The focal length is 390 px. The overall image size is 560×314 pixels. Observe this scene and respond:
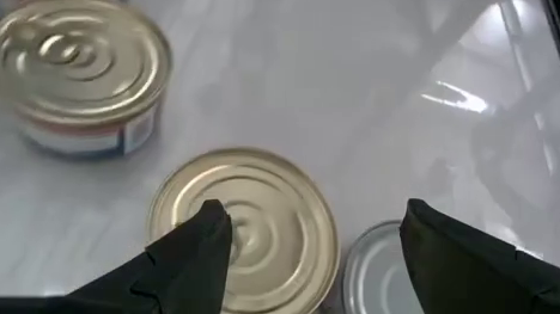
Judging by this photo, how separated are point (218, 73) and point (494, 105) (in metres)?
0.26

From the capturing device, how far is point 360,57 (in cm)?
32.9

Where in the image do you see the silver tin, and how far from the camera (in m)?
(383,295), 0.188 m

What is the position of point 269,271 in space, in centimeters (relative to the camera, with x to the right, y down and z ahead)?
(-0.4, 4.9, 16.7)

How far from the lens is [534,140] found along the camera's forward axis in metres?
0.35

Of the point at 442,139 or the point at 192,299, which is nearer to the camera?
the point at 192,299

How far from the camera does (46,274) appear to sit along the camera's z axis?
0.18 metres

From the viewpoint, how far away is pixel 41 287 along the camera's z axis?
17.4cm

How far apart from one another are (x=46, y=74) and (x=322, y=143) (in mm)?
168

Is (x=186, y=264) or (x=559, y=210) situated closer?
(x=186, y=264)

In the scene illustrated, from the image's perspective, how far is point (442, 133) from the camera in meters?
0.31

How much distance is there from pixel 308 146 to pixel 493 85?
8.88 inches

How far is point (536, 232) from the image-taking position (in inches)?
11.42

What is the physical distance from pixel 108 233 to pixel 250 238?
0.255 ft

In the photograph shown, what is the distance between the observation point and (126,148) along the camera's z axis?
0.680ft

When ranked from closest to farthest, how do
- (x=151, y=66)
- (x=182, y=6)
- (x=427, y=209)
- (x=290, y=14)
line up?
(x=427, y=209), (x=151, y=66), (x=182, y=6), (x=290, y=14)

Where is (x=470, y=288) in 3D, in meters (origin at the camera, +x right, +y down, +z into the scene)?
(0.036, 0.025, 0.073)

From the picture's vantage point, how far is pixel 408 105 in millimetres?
318
